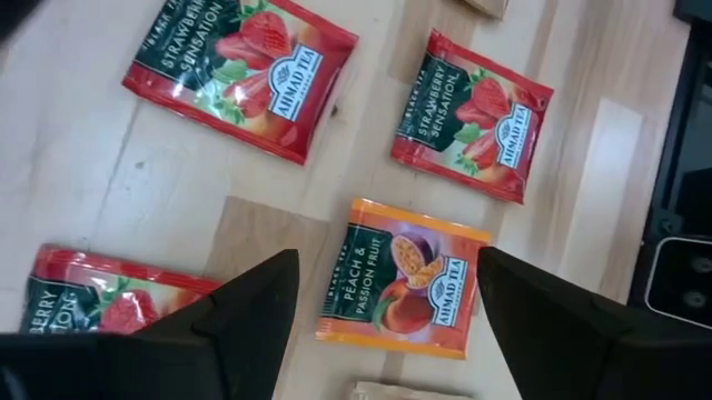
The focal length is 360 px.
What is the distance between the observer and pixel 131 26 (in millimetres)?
141

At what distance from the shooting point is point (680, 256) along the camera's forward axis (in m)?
0.193

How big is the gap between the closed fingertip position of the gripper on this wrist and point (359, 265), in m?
0.056

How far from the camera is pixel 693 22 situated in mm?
228

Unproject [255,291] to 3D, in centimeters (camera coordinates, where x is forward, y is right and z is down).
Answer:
(7.6, -2.2, 1.9)

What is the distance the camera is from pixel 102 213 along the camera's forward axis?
0.138 m

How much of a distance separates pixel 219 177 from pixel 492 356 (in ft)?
0.528

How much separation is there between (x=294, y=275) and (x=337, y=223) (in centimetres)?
6.5

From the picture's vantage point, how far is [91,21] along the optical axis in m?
0.137

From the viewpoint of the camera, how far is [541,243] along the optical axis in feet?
0.641

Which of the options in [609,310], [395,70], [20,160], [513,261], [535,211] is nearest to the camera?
[609,310]

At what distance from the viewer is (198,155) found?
0.148 metres

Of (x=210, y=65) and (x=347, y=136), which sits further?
(x=347, y=136)

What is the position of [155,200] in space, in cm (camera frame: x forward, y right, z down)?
(14.3, -8.1, -0.1)

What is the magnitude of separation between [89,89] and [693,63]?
0.334 m

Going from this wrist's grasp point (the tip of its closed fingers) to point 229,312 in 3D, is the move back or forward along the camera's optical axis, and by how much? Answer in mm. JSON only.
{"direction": "back", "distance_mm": 43}

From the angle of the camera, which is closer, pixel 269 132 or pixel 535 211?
pixel 269 132

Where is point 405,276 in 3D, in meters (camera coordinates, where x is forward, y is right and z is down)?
(0.169, 0.022, 0.034)

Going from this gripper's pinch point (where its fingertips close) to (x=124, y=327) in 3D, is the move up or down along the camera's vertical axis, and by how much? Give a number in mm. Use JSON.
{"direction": "down", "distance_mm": 29}

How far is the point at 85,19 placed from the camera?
13.7cm

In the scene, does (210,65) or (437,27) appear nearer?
(210,65)

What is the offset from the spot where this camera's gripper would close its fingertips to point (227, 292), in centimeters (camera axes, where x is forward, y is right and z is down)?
(-3.4, -3.8, 0.0)

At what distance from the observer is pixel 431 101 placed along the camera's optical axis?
0.173 metres

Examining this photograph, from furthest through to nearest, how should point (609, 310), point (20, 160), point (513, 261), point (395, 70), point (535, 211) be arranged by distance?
point (535, 211) > point (395, 70) > point (20, 160) > point (513, 261) > point (609, 310)

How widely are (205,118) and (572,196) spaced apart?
19.3 cm

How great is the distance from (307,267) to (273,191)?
37 mm

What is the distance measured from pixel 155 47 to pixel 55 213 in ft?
0.243
